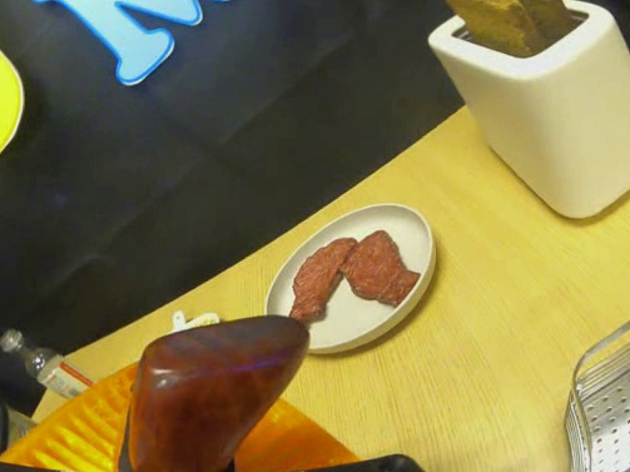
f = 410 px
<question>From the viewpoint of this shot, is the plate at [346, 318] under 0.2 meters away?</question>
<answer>no</answer>
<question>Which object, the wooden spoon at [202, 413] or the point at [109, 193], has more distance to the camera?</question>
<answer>point at [109, 193]</answer>
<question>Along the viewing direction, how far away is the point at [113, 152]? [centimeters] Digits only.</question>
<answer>58</answer>
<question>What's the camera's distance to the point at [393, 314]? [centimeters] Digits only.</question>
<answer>37</answer>
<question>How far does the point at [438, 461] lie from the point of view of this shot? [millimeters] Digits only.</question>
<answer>246</answer>
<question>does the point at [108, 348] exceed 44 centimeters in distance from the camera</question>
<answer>yes</answer>
